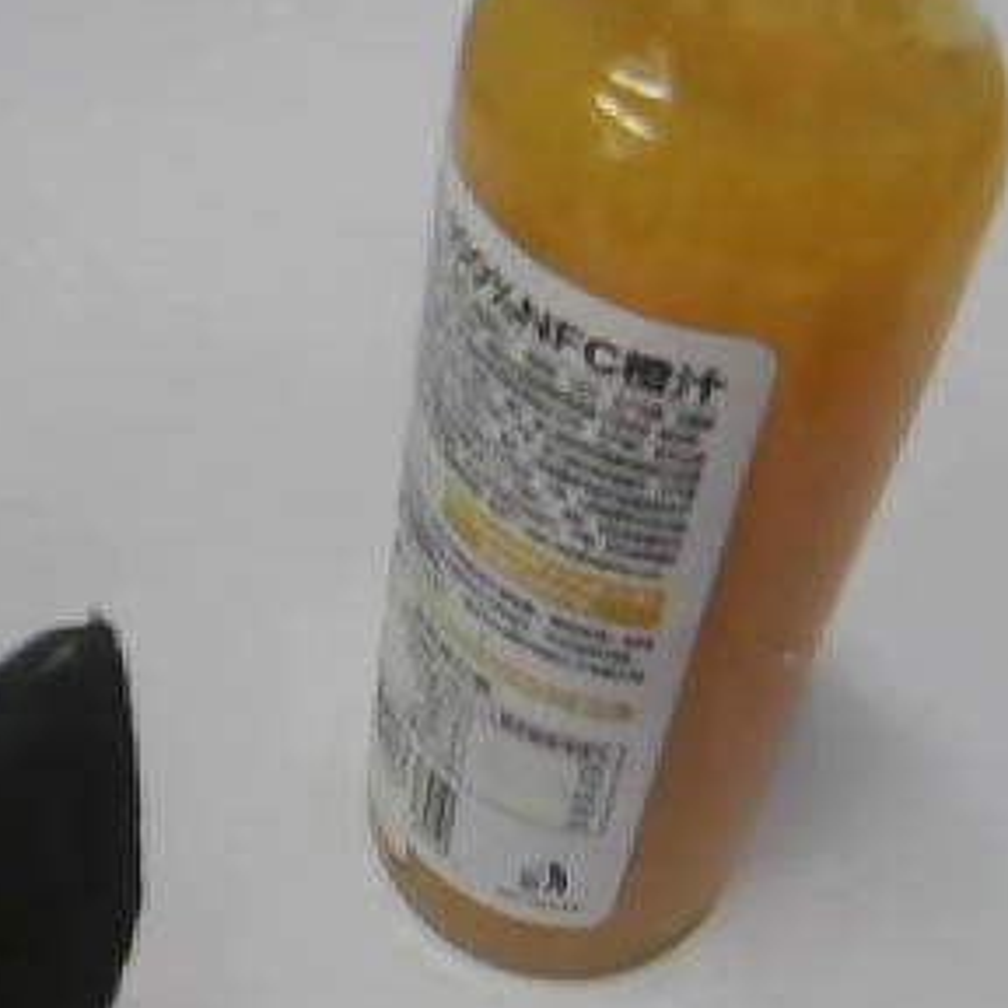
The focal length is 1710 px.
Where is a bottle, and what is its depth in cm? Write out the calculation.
Position in the image: (722, 173)
Opposite edges: (445, 162), (966, 272)
Span in pixels = √((966 - 445)² + (272 - 162)²) = 532 px
Physical span ≈ 4.7 cm
Distance from the camera = focal length × physical span / span in pixels = 1710 × 4.7 / 532 = 15.1 cm
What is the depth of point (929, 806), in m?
0.26
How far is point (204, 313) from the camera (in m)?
0.32
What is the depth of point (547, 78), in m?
0.14
